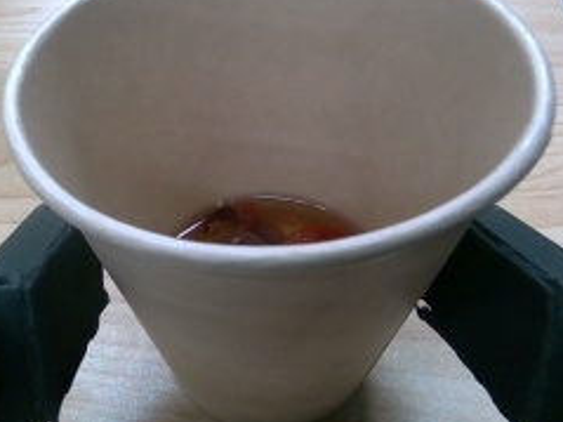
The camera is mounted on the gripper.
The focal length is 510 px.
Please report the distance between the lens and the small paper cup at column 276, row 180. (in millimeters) 118
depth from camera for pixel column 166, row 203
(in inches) 4.1
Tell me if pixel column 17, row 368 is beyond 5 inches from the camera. No
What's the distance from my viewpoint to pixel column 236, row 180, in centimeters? 11.6
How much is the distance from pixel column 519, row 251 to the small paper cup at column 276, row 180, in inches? 2.2
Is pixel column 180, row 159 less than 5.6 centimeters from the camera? No
